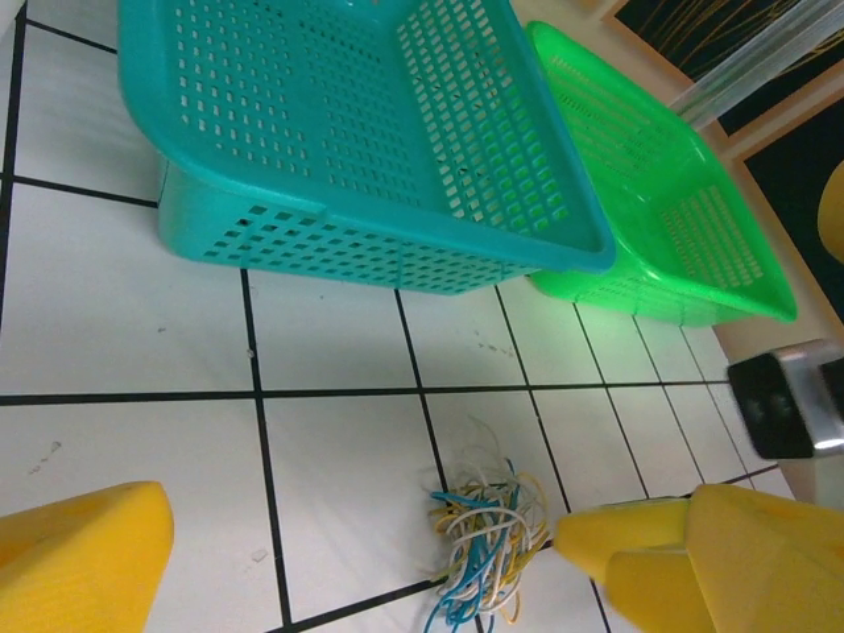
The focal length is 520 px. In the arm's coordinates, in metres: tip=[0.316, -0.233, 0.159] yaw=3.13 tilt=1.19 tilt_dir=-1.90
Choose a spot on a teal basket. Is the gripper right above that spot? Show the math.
Teal basket: pixel (371, 141)
Going straight down, the gripper lands at: (176, 598)
Gap right in the image ≈ 0.055 m
Gap up in the image ≈ 0.302 m
Image right, in the arm's axes = (cos(yaw), sin(yaw)) = (cos(3.13), sin(3.13)) = (-1.000, 0.012)
Image up, in the arm's axes = (-sin(yaw), cos(yaw)) = (-0.012, -1.000)
Move = gap right × image right + gap up × image up = 0.055 × (-1.000, 0.012) + 0.302 × (-0.012, -1.000) = (-0.059, -0.301) m
Target = tip + move = (0.316, -0.233) + (-0.059, -0.301) = (0.257, -0.534) m
Length of the move = √((-0.059)² + (-0.301)²) = 0.307 m
Lined up (within 0.02 m)? 0.307 ≥ 0.02, so no
